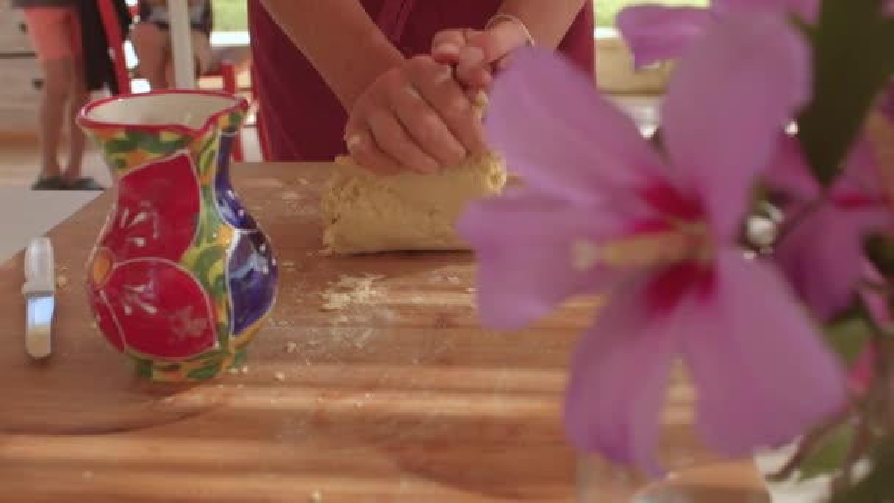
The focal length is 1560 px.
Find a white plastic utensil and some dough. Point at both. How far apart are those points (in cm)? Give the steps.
White plastic utensil: pixel (40, 296), depth: about 111.1 cm
Dough: pixel (405, 206), depth: about 119.4 cm
Offset in the image plane: about 26.5 cm
Depth offset = 119.4 - 111.1 = 8.3 cm
Total distance = sqrt(offset in the image plane^2 + depth offset^2) = sqrt(26.5^2 + 8.3^2) = 27.8 cm
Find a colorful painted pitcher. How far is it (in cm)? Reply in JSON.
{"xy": [175, 237], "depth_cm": 95.6}
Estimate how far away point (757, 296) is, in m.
0.536
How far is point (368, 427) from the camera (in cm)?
93.9
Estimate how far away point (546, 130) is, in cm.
57.2
